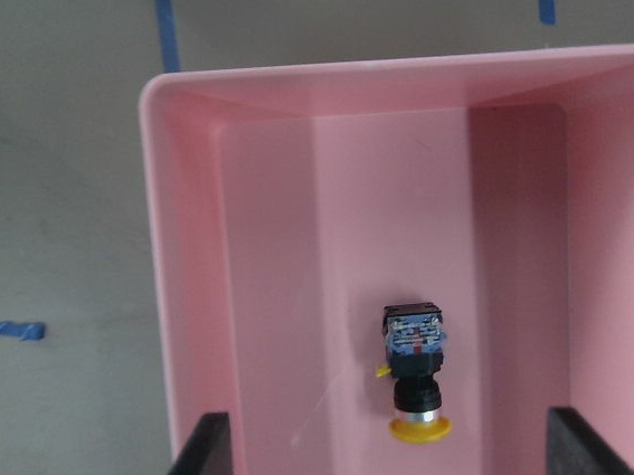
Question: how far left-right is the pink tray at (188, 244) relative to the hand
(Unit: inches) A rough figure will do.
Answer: From here, 4 in to the left.

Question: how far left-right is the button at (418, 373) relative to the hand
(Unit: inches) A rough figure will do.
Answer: From here, 1 in to the right.

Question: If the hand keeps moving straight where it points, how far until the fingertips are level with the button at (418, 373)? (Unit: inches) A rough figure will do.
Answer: Estimated 6 in.

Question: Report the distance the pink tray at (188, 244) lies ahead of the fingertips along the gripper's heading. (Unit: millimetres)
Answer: 108 mm along the approach axis.

